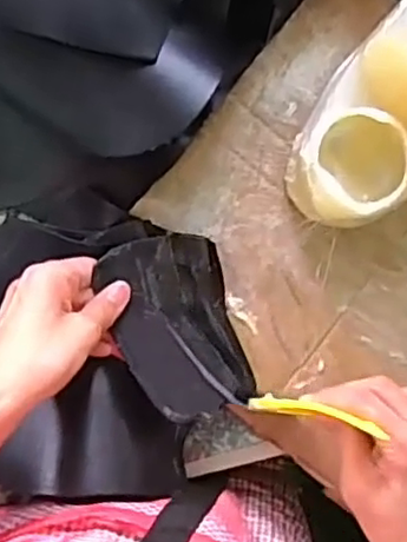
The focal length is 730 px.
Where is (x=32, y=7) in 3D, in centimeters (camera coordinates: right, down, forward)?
(-10.4, -16.1, 45.4)

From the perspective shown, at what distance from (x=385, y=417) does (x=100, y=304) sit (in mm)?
192

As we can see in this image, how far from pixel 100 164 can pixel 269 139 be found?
12.5cm

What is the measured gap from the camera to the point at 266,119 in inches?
20.87

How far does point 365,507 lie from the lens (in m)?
0.454

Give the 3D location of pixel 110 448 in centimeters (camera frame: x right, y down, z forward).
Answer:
(-6.2, 11.9, 49.7)

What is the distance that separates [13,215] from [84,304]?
0.300 feet

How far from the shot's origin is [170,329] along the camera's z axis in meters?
0.502

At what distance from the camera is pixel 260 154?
531mm

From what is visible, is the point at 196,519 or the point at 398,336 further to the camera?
the point at 398,336

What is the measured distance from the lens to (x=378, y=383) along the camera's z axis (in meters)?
0.460

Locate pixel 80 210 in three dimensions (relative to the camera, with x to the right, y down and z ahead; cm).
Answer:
(-8.5, -4.2, 51.8)

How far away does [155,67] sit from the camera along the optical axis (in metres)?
0.454

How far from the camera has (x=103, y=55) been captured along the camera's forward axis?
0.457m

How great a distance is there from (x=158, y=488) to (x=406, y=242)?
24.8 centimetres

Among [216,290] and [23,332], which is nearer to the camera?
[23,332]

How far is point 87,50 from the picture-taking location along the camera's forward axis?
1.500 ft

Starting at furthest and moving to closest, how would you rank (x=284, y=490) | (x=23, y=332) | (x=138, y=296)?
(x=284, y=490), (x=138, y=296), (x=23, y=332)

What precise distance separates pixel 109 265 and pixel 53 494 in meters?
0.154

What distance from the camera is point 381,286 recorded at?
52.9cm

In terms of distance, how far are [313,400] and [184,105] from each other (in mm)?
203

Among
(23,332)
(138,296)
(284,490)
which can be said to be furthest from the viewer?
(284,490)
